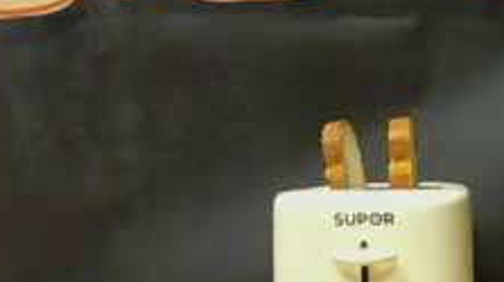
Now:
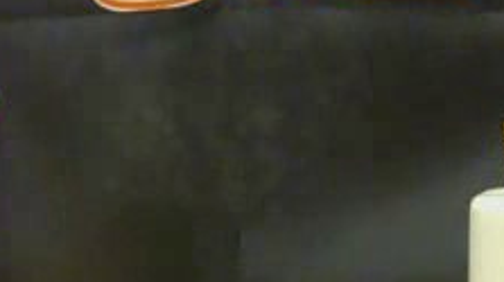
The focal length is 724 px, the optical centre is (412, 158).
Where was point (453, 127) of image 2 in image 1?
[298, 127]
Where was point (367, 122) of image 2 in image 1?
[217, 123]
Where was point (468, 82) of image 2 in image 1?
[314, 84]
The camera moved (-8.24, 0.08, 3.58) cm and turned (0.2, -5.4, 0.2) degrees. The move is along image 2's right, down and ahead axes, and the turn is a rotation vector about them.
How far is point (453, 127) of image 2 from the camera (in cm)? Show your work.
Same point in image 1: (298, 127)
Lens distortion: small
Corrected for the turn = (298, 127) rotated by (-0.2, 5.4, -0.2) degrees = (367, 130)
Disparity in x = 367 - 453 = -86 px
Pixels from centre = 367 - 412 = -45 px
Depth = (focal length · move right - pixels from centre · move ahead) / disparity = (724 · (-8.24) - (-45) · 3.58) / (-86) = (-5965.76 - (-161.1)) / (-86) = -5804.66 / (-86) = 67.5 cm
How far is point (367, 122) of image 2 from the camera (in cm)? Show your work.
Same point in image 1: (217, 123)
Lens distortion: too large to triangulate
Estimated depth ≈ 66.4 cm
